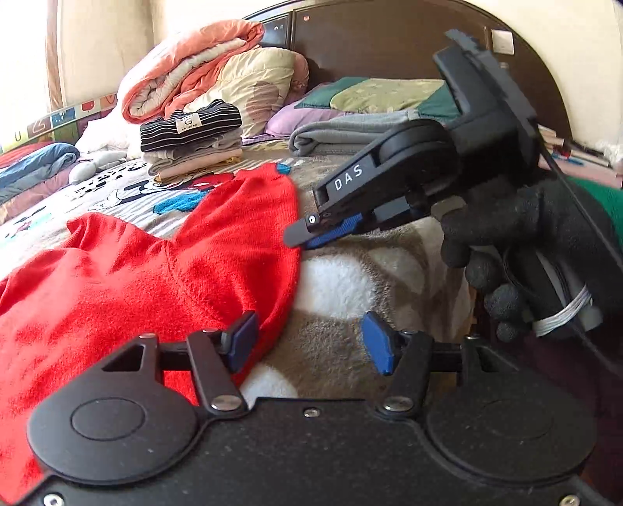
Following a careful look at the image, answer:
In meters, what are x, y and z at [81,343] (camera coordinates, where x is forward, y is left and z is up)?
(0.137, 0.152, -0.061)

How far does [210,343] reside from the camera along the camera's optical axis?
8.9cm

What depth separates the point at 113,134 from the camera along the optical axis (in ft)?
3.30

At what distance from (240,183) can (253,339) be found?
0.27 m

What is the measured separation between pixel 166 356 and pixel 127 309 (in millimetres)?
114

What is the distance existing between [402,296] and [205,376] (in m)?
0.15

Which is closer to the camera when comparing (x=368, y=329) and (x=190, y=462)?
(x=190, y=462)

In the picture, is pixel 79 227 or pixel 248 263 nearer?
pixel 248 263

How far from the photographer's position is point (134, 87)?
713 mm

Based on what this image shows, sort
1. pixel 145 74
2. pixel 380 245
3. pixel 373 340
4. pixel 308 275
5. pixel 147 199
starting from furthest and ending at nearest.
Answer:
pixel 145 74
pixel 147 199
pixel 380 245
pixel 308 275
pixel 373 340

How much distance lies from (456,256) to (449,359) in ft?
0.25

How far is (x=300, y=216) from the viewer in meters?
0.28

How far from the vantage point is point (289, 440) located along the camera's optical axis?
5.0 cm

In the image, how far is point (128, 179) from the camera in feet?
1.88

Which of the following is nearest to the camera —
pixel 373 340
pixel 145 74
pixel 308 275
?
pixel 373 340

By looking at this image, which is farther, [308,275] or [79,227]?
[79,227]

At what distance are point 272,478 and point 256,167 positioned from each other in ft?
1.53

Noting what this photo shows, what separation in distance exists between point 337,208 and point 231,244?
0.11m

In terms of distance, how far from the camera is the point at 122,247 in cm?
23.3

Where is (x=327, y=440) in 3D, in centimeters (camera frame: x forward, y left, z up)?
(5.0, -0.3, -3.9)

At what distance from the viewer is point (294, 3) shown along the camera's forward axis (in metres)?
0.87

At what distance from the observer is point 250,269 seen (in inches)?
7.98

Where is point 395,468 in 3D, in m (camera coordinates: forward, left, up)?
(0.041, -0.015, -0.041)
